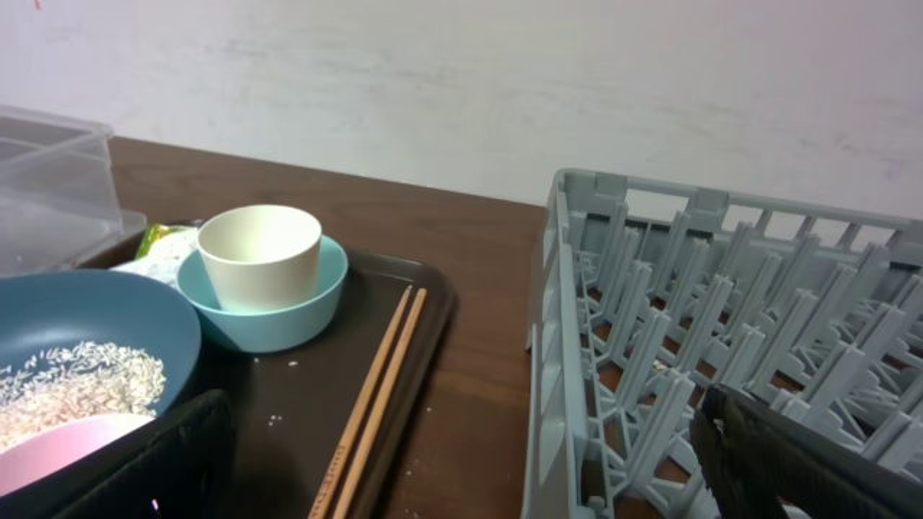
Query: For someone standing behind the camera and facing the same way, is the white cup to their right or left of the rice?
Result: right
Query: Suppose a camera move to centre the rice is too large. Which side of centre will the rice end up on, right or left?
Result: right
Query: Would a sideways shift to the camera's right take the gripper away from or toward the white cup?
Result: away from
